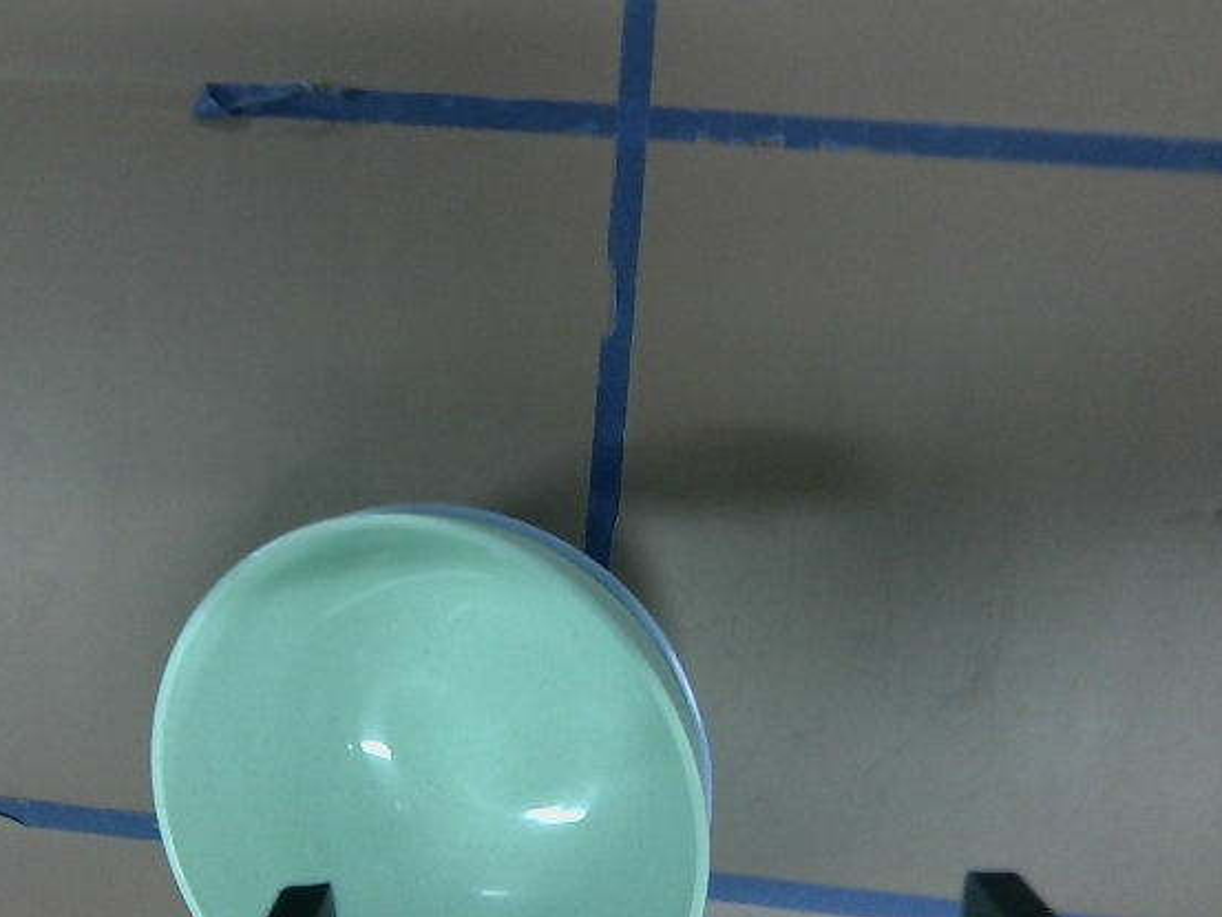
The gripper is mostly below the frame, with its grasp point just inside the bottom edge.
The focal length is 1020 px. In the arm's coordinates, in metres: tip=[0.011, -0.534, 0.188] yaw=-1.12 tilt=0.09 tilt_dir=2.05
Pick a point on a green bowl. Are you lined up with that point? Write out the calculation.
Green bowl: at (425, 818)
Where the gripper would land: (648, 651)
Error right in the picture ≈ -0.073 m
Error up in the picture ≈ -0.052 m
Picture right, in the arm's axes = (cos(yaw), sin(yaw)) = (cos(-1.12), sin(-1.12)) = (0.436, -0.900)
Picture up, in the arm's axes = (-sin(yaw), cos(yaw)) = (0.900, 0.436)
Move = error right * picture right + error up * picture up = -0.073 * (0.436, -0.900) + (-0.052) * (0.900, 0.436) = (-0.079, 0.043) m
Goal = tip + move = (0.011, -0.534) + (-0.079, 0.043) = (-0.068, -0.491) m
Length of the move = sqrt((-0.079)^2 + 0.043^2) = 0.090 m
Lined up (within 0.02 m)? 0.090 >= 0.02, so no
